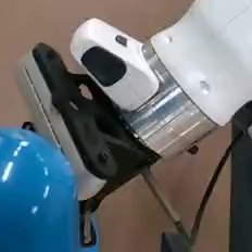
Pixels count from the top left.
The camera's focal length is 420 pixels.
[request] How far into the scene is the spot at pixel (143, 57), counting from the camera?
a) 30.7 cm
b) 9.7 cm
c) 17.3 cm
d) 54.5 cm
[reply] a
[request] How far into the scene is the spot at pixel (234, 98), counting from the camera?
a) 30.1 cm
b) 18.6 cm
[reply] a
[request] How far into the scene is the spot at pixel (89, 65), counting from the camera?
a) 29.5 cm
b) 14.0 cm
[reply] a
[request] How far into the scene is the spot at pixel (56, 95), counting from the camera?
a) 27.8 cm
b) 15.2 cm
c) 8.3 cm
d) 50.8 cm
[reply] a
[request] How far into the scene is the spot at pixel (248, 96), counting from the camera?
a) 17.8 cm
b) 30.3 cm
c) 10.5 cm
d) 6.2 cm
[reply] b
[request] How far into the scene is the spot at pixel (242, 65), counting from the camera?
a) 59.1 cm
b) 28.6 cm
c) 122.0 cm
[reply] b
